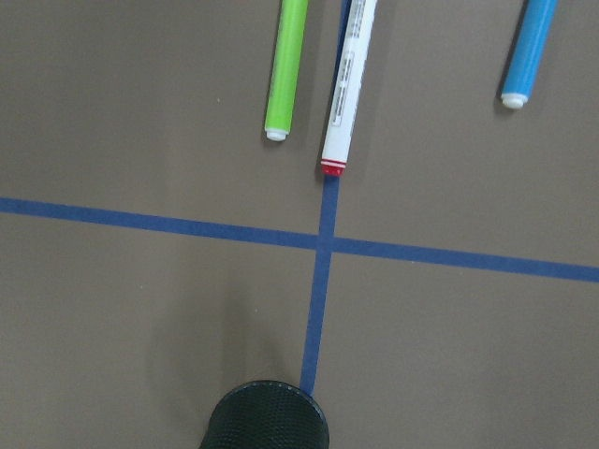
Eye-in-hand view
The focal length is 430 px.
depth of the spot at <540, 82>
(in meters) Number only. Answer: 0.266
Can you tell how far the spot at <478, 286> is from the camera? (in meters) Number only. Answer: 0.282
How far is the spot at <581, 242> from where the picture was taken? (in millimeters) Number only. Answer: 275
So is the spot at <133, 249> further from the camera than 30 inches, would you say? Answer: no
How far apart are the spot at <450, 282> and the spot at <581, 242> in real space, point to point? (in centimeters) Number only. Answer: 8.5
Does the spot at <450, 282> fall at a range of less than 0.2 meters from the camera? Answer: no
